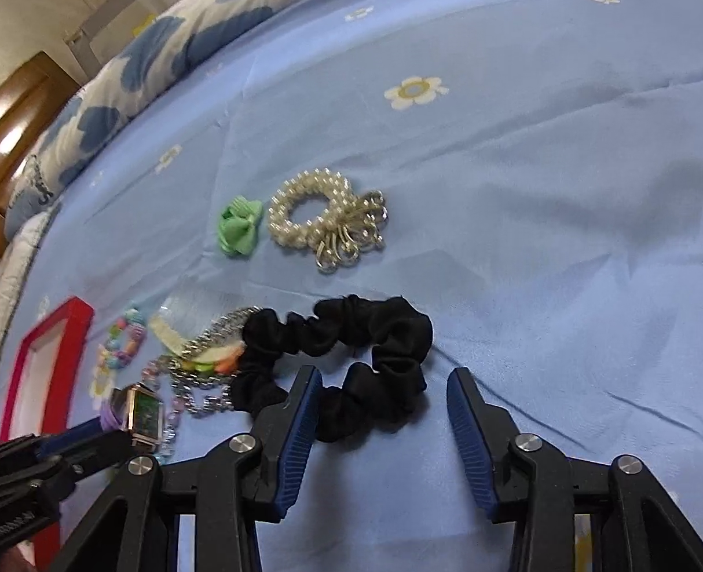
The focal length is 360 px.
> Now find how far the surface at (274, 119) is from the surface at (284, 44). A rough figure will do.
~27 cm
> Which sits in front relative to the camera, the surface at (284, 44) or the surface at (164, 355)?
the surface at (164, 355)
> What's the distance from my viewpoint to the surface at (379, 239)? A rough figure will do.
~18 cm
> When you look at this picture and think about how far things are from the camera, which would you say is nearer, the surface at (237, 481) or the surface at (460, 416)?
the surface at (237, 481)
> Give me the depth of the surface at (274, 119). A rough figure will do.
~31 cm
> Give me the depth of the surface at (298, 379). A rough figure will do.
~11 cm
